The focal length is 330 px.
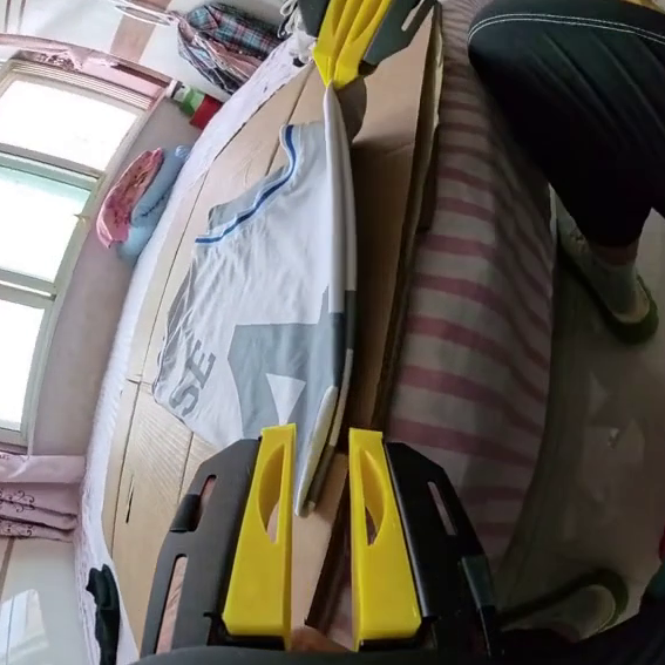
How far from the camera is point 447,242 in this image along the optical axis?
0.373 m

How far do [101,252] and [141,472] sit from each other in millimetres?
2860

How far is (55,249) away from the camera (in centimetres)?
273.9

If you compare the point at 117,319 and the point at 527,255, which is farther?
the point at 117,319

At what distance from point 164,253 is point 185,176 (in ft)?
3.490

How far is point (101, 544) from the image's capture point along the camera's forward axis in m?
1.124

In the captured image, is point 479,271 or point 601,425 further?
point 601,425

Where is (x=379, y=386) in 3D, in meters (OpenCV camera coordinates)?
(0.044, 0.049, 0.306)

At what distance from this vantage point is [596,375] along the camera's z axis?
2.806ft

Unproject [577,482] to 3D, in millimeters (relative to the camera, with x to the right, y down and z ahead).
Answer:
(763, 393, 769)

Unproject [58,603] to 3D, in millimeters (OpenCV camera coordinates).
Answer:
(-1911, 1660, 1183)

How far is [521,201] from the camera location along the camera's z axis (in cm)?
46.3

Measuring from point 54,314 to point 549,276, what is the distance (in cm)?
354.4

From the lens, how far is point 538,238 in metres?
0.501

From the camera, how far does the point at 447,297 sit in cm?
35.2

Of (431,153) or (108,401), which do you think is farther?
(108,401)

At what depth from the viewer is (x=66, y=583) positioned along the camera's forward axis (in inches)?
55.29

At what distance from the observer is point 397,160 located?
37.0 centimetres

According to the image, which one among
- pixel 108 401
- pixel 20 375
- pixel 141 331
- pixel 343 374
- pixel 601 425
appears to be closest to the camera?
pixel 343 374

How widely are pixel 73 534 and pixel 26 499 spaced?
1.780 ft

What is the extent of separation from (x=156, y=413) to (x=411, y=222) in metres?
0.756

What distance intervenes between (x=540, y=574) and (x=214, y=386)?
3.512ft

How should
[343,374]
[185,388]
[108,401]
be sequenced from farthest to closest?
[108,401] > [185,388] > [343,374]
